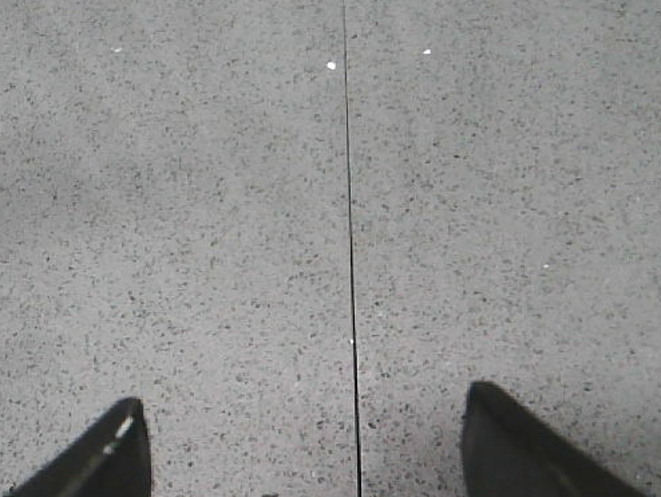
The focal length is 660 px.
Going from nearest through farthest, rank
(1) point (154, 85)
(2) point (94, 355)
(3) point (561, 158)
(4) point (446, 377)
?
(4) point (446, 377)
(2) point (94, 355)
(3) point (561, 158)
(1) point (154, 85)

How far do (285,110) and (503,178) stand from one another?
135mm

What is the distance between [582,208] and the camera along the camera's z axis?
1.119ft

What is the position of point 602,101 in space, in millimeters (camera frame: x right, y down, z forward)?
(148, -80, 371)

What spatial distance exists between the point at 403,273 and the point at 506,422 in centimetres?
23.9

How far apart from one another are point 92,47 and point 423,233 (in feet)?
0.880

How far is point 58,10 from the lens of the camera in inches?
18.61

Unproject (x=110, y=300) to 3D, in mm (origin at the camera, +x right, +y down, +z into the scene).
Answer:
(-118, 28, 349)

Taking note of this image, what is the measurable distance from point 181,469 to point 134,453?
0.713 feet

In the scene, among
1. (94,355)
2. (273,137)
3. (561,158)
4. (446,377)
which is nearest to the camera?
(446,377)

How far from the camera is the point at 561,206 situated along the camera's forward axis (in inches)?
13.48

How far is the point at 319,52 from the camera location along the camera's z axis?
418 millimetres

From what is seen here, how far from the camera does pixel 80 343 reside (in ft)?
1.114

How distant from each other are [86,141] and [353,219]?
18.1cm

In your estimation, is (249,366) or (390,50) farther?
(390,50)

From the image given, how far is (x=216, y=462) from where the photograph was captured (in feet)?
0.987

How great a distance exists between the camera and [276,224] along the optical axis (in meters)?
0.360

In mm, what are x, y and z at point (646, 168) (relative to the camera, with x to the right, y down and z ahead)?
(161, -41, 347)

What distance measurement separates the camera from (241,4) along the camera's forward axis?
45.0 centimetres

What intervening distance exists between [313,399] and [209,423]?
0.051 m

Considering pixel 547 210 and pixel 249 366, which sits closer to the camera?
pixel 249 366

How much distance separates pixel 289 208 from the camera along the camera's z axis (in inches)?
14.33

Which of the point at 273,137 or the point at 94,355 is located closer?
the point at 94,355
